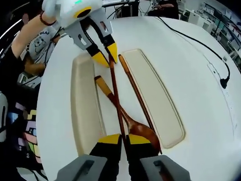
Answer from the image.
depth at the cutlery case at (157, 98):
0.156 m.
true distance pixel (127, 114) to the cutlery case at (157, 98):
0.063 m.
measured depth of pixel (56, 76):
0.215 m.
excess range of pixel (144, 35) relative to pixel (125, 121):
0.123 m.
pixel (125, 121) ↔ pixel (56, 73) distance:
0.243 m.
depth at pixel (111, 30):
0.152 m.
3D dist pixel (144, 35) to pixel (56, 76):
0.320 m.
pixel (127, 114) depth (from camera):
0.147 m.
